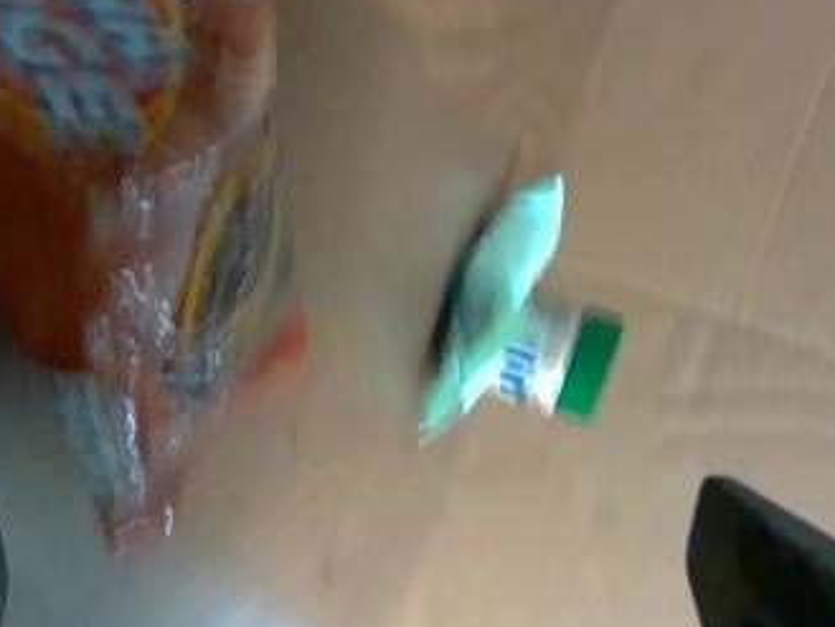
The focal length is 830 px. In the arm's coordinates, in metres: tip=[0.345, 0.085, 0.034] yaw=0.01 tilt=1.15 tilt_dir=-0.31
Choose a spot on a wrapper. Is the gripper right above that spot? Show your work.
Wrapper: at (8, 49)
Going straight down, the gripper lands at: (13, 416)
Gap right in the picture ~ 0.001 m
Gap up in the picture ~ 0.057 m
Picture right, in the arm's axes = (cos(yaw), sin(yaw)) = (cos(0.01), sin(0.01)) = (1.000, 0.010)
Picture up, in the arm's axes = (-sin(yaw), cos(yaw)) = (-0.010, 1.000)
Move = gap right * picture right + gap up * picture up = 0.001 * (1.000, 0.010) + 0.057 * (-0.010, 1.000) = (0.000, 0.057) m
Target = tip + move = (0.345, 0.085) + (0.000, 0.057) = (0.345, 0.142) m
Distance to move = sqrt(0.000**2 + 0.057**2) = 0.057 m
Lined up (within 0.02 m)? 0.057 >= 0.02, so no
